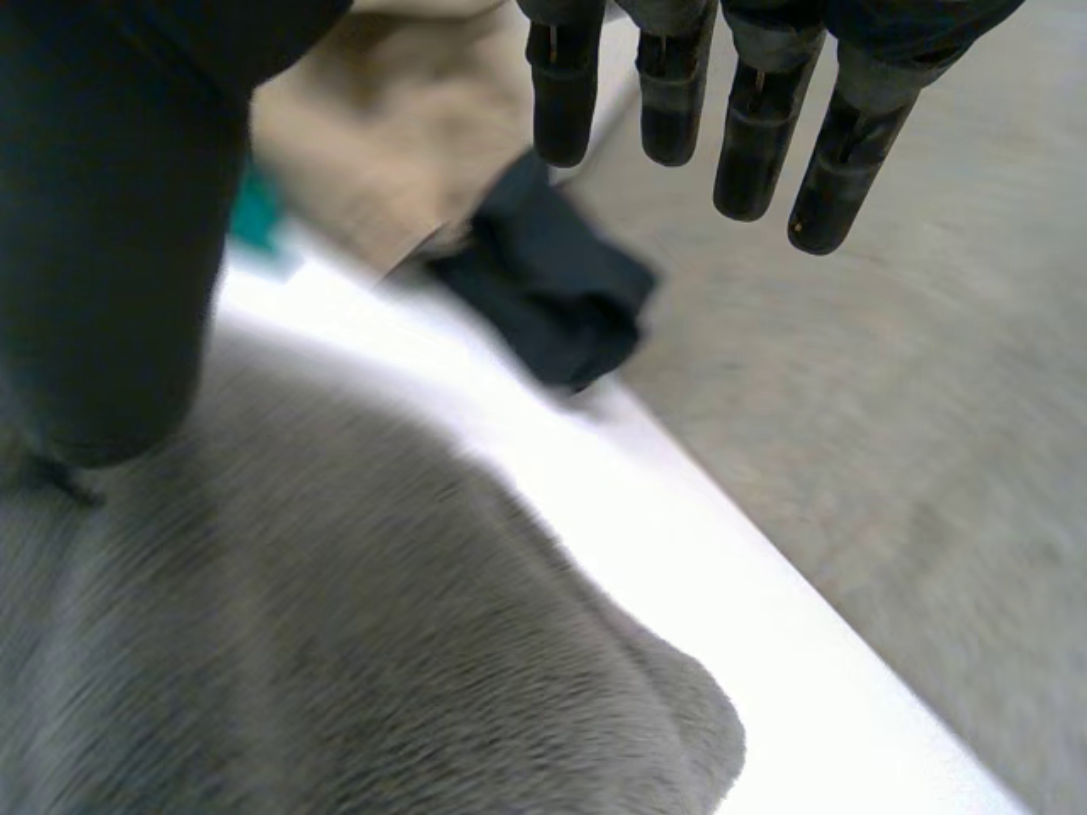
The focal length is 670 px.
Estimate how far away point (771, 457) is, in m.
0.658
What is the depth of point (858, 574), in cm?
58.8
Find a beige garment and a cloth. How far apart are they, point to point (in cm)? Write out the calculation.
Beige garment: at (386, 134), depth ≈ 57.6 cm
Cloth: at (561, 292), depth ≈ 56.4 cm
Difference across the image ≈ 20.5 cm
Depth difference = 57.6 - 56.4 = 1.2 cm
Total distance = √(difference across the image² + depth difference²) = √(20.5² + 1.2²) = 20.5 cm
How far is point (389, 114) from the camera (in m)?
0.580
